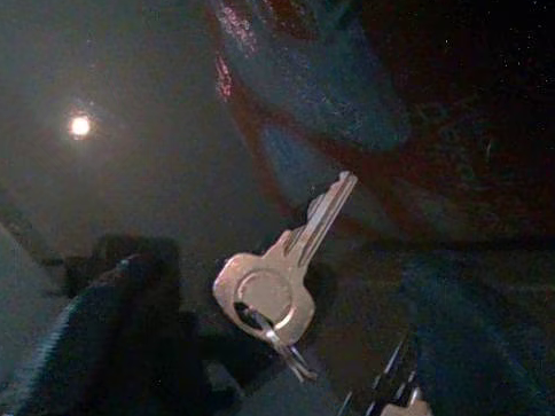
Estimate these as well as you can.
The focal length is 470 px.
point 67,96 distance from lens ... 11.4 centimetres.
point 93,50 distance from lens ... 11.8 centimetres.
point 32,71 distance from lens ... 11.3 centimetres.
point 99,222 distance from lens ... 11.2 centimetres.
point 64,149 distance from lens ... 11.2 centimetres.
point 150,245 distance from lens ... 11.2 centimetres.
